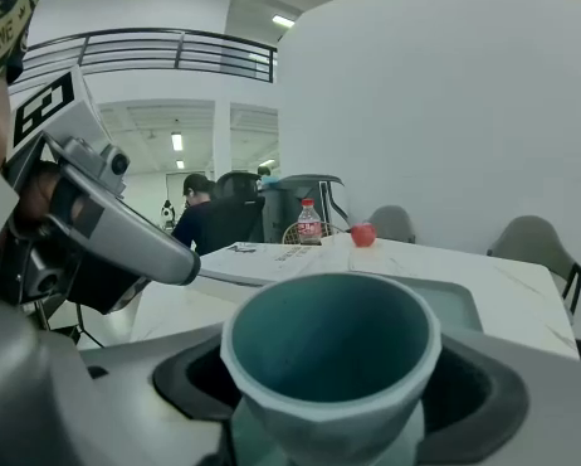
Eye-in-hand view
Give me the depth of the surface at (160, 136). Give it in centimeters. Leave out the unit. 359.5
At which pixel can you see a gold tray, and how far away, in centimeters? no gold tray in this image
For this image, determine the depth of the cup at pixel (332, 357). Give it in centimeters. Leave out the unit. 9.7
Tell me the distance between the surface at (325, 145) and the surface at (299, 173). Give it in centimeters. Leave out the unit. 57.4
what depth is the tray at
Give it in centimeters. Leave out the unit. 21.4
